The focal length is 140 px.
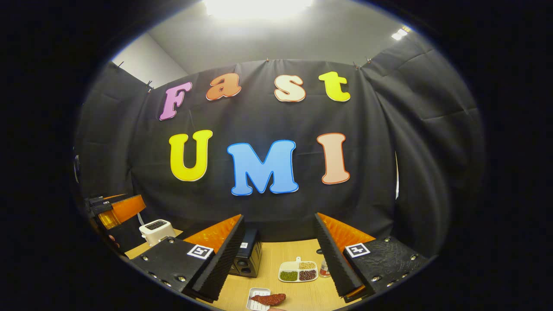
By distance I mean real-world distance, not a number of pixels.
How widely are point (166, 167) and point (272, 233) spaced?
29.32 inches

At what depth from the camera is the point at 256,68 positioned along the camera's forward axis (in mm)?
713

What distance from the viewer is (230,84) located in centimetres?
68.7

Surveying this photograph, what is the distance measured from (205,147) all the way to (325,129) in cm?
63.3

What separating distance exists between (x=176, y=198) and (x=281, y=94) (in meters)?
0.916

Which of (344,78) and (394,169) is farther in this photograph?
(344,78)

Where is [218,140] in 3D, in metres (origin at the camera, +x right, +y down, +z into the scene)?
(-0.298, -0.106, 0.655)

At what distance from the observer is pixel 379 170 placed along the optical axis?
0.585m

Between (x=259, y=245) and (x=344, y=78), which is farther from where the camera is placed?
(x=344, y=78)

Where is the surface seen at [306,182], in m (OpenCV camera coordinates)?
(0.139, 0.127, 0.641)

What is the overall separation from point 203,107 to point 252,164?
48.4cm

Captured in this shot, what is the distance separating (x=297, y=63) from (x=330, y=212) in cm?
107.4

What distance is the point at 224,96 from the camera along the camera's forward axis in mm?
678

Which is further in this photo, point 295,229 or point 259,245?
point 295,229

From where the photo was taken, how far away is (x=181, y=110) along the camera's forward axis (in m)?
0.669

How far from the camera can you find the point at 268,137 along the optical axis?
65.9cm

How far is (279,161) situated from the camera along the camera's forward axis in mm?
646

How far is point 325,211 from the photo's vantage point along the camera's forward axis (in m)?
0.625

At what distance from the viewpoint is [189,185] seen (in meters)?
0.636

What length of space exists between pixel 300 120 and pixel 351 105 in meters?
0.359

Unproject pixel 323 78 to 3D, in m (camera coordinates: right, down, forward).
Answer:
(0.305, -0.591, 0.721)
